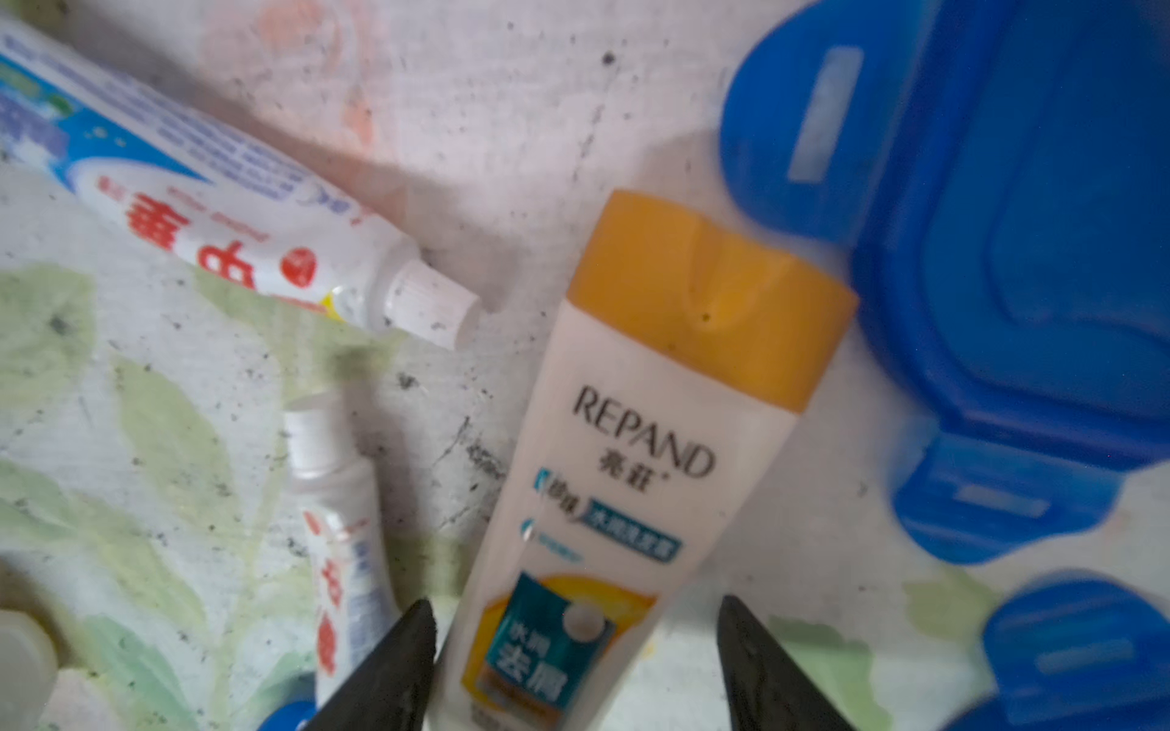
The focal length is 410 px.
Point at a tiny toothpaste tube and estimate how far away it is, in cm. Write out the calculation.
Position in the image: (217, 199)
Edges: (190, 263), (253, 138)
Span in the image = sqrt((253 - 190)**2 + (263 - 138)**2) = 140 px
Real span ~ 2.4 cm
Distance from the camera = focal length * real span / span in the image = 410 * 2.4 / 140 = 7.0 cm
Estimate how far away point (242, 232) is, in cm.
6.9
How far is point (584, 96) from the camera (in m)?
0.073
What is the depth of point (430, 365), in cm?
8.9
